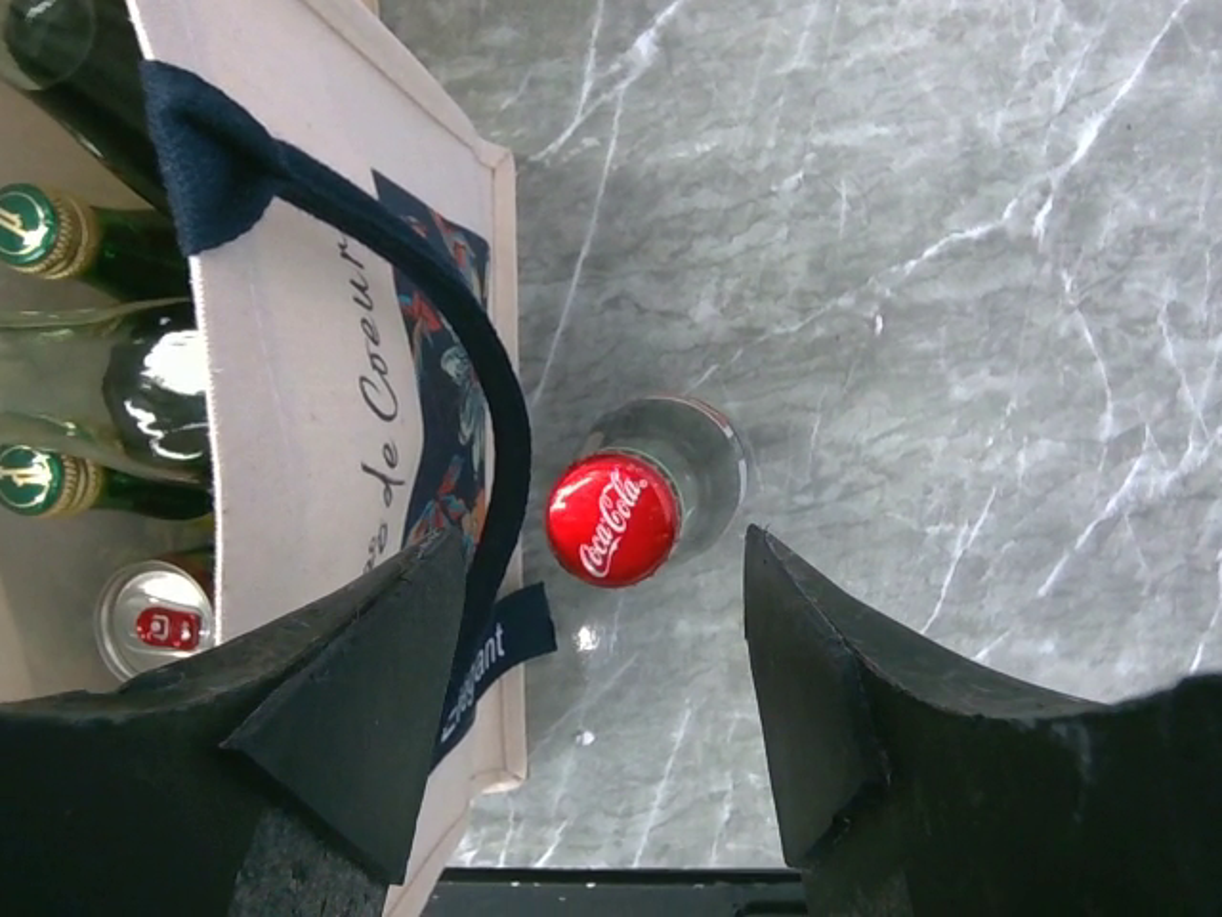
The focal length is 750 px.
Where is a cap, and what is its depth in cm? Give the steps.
Pixel: (613, 507)
Endpoints: (566, 472), (660, 567)
Apparent span = sqrt((660 - 566)^2 + (567 - 472)^2) = 134 px
Actual span ≈ 2.7 cm
Depth = focal length * actual span / apparent span = 750 * 2.7 / 134 = 15.1 cm
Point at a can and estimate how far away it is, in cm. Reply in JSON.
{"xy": [155, 619], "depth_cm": 28.5}
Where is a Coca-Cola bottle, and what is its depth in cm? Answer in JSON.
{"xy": [652, 491], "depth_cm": 14.7}
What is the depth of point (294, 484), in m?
0.168
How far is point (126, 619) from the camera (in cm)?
28.7
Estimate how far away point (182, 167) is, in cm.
13.9
